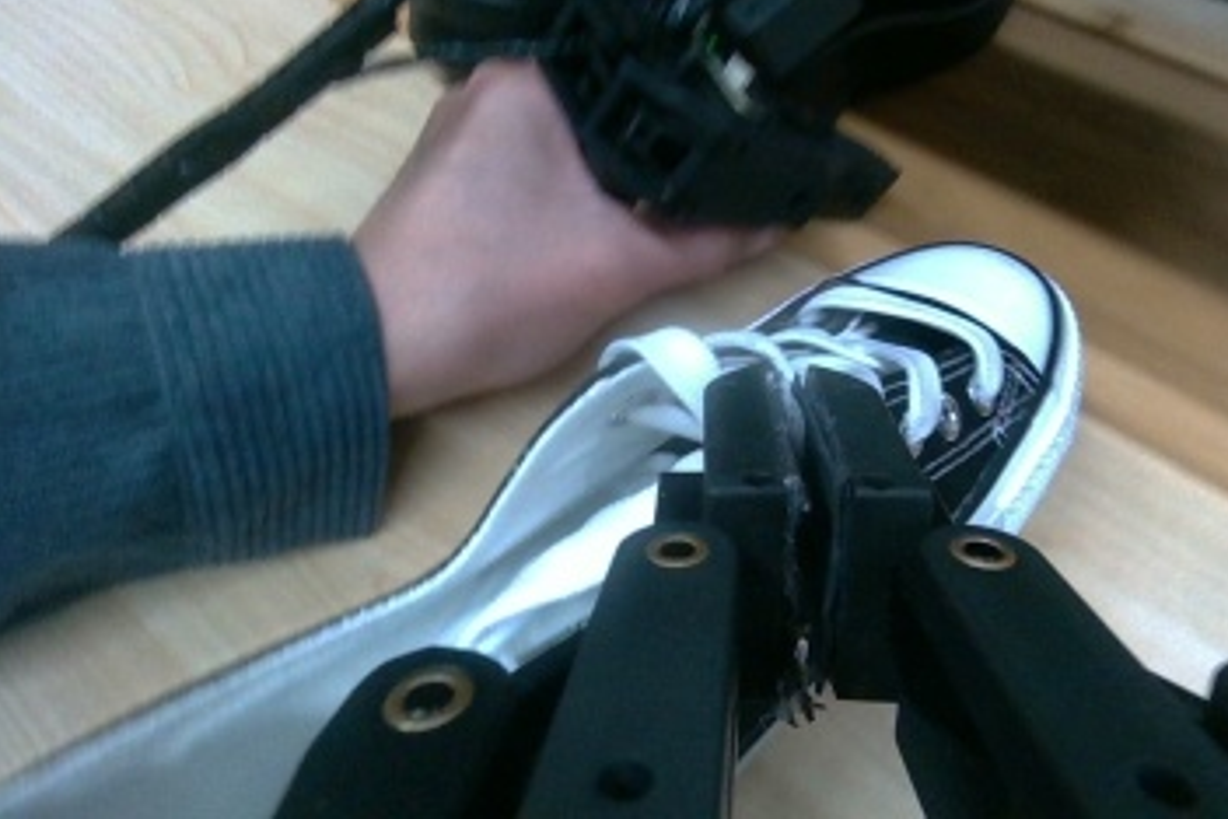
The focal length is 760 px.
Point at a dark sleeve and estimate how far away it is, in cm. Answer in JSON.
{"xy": [176, 365], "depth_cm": 16.1}
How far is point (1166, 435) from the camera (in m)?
0.240
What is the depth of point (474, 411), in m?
0.243
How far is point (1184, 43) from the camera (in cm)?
35.8
